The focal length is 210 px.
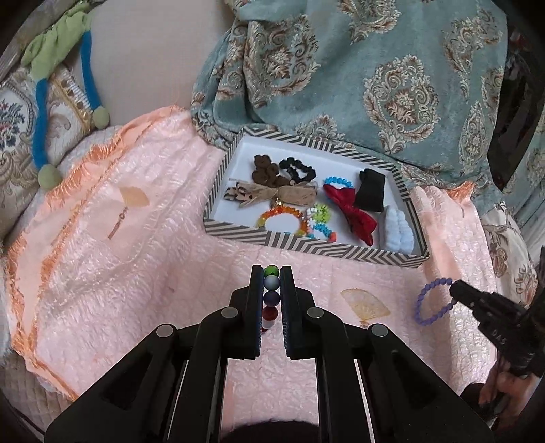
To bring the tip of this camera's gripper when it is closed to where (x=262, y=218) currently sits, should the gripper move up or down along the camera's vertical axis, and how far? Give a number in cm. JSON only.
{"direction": "up", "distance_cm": 4.2}

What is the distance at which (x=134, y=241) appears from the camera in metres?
0.244

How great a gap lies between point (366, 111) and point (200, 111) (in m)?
0.359

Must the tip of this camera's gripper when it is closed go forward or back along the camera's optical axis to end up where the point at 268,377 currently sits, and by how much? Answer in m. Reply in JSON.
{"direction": "forward", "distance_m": 0.038}

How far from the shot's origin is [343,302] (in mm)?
231

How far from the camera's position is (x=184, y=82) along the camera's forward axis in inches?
16.54

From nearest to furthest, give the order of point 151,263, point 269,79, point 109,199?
point 151,263
point 109,199
point 269,79

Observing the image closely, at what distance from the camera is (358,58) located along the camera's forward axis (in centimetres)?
32.1

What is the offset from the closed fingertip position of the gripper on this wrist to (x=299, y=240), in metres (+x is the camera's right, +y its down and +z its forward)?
(0.035, -0.014, 0.116)

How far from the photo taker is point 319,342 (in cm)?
6.2

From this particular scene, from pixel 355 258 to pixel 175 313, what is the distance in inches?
9.26

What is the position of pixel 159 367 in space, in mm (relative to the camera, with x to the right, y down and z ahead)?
(-32, 42, 44)

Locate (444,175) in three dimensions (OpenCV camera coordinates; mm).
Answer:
(490, -134, 429)

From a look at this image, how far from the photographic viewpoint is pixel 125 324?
164mm

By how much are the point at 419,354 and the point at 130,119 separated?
0.858 metres

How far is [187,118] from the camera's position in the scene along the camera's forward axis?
1.315 ft

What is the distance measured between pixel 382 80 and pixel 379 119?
97mm

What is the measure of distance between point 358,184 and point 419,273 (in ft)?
0.651

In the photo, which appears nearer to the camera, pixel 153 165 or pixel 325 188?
pixel 325 188

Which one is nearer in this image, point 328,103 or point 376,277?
point 376,277

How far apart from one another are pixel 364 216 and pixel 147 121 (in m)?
0.518

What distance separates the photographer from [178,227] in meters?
0.244

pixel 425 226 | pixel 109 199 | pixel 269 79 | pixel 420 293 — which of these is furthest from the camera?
pixel 269 79

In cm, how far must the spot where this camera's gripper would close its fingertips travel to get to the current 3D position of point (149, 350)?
8.9

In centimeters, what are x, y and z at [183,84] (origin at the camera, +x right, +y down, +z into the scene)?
(-22.4, -36.0, 42.3)

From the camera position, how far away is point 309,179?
0.346 meters

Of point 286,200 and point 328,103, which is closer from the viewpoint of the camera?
point 286,200
